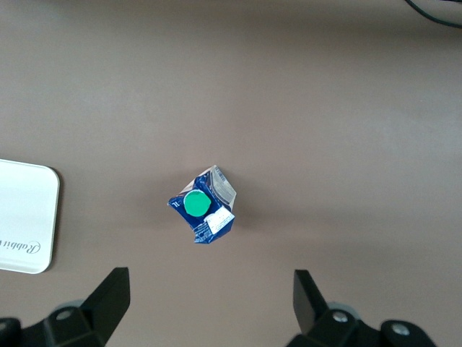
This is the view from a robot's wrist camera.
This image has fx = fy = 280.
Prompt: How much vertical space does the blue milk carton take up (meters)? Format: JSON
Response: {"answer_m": 0.192}

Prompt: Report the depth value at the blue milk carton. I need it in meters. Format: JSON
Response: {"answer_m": 0.362}

